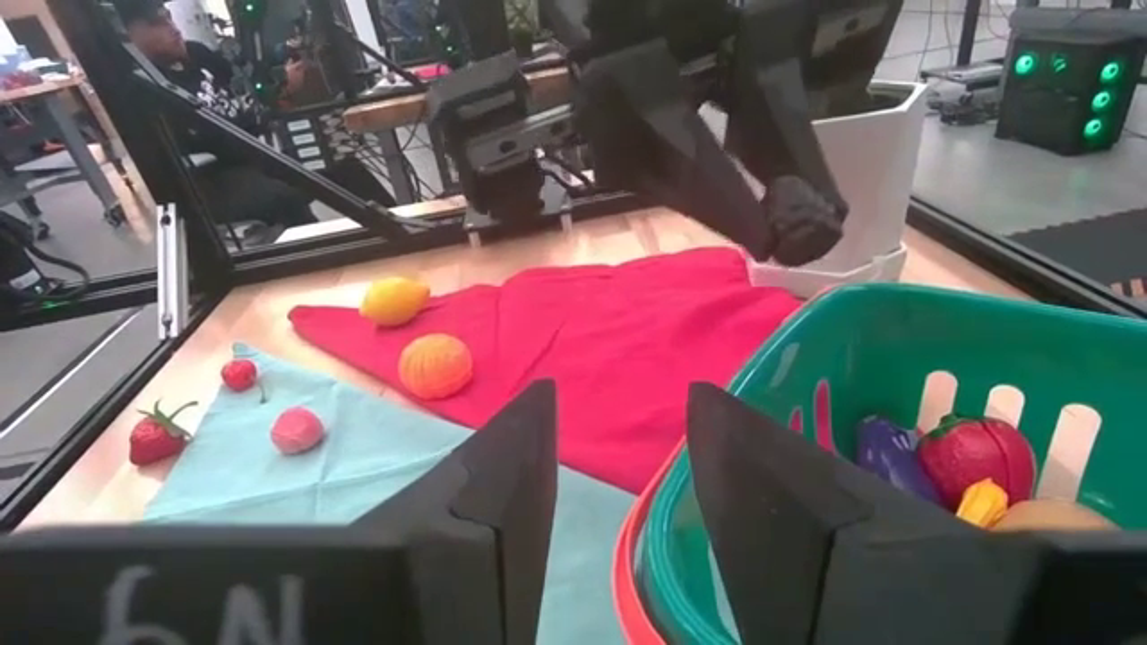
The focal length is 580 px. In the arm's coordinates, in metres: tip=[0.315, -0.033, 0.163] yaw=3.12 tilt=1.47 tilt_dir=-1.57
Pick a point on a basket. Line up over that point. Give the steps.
Basket: at (850, 359)
Where the gripper would land: below the picture
Error right in the picture: about 0.114 m
Error up in the picture: about 0.161 m
Picture right, in the arm's axes = (cos(yaw), sin(yaw)) = (cos(3.12), sin(3.12)) = (-1.000, 0.022)
Picture up, in the arm's axes = (-sin(yaw), cos(yaw)) = (-0.022, -1.000)
Move = error right * picture right + error up * picture up = 0.114 * (-1.000, 0.022) + 0.161 * (-0.022, -1.000) = (-0.118, -0.158) m
Goal = tip + move = (0.315, -0.033) + (-0.118, -0.158) = (0.197, -0.191) m
Distance to move = sqrt((-0.118)^2 + (-0.158)^2) = 0.197 m
Lined up already (within 0.02 m)? 0.197 >= 0.02, so no
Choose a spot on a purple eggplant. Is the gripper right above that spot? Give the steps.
Purple eggplant: at (886, 441)
Where the gripper would land: below the picture
Error right in the picture: about 0.120 m
Error up in the picture: about 0.133 m
Picture right, in the arm's axes = (cos(yaw), sin(yaw)) = (cos(3.12), sin(3.12)) = (-1.000, 0.022)
Picture up, in the arm's axes = (-sin(yaw), cos(yaw)) = (-0.022, -1.000)
Move = error right * picture right + error up * picture up = 0.120 * (-1.000, 0.022) + 0.133 * (-0.022, -1.000) = (-0.123, -0.130) m
Goal = tip + move = (0.315, -0.033) + (-0.123, -0.130) = (0.192, -0.163) m
Distance to move = sqrt((-0.123)^2 + (-0.130)^2) = 0.179 m
Lined up (within 0.02 m)? 0.179 >= 0.02, so no
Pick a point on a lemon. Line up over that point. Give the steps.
Lemon: at (396, 296)
Where the gripper would land: below the picture
Error right in the picture: about -0.187 m
Error up in the picture: about 0.373 m
Picture right, in the arm's axes = (cos(yaw), sin(yaw)) = (cos(3.12), sin(3.12)) = (-1.000, 0.022)
Picture up, in the arm's axes = (-sin(yaw), cos(yaw)) = (-0.022, -1.000)
Move = error right * picture right + error up * picture up = -0.187 * (-1.000, 0.022) + 0.373 * (-0.022, -1.000) = (0.179, -0.377) m
Goal = tip + move = (0.315, -0.033) + (0.179, -0.377) = (0.494, -0.410) m
Distance to move = sqrt(0.179^2 + (-0.377)^2) = 0.417 m
Lined up already (within 0.02 m)? 0.417 >= 0.02, so no
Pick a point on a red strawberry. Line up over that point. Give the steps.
Red strawberry: at (156, 438)
Where the gripper would land: below the picture
Error right in the picture: about -0.328 m
Error up in the picture: about 0.230 m
Picture right, in the arm's axes = (cos(yaw), sin(yaw)) = (cos(3.12), sin(3.12)) = (-1.000, 0.022)
Picture up, in the arm's axes = (-sin(yaw), cos(yaw)) = (-0.022, -1.000)
Move = error right * picture right + error up * picture up = -0.328 * (-1.000, 0.022) + 0.230 * (-0.022, -1.000) = (0.323, -0.237) m
Goal = tip + move = (0.315, -0.033) + (0.323, -0.237) = (0.638, -0.270) m
Distance to move = sqrt(0.323^2 + (-0.237)^2) = 0.401 m
Lined up already (within 0.02 m)? 0.401 >= 0.02, so no
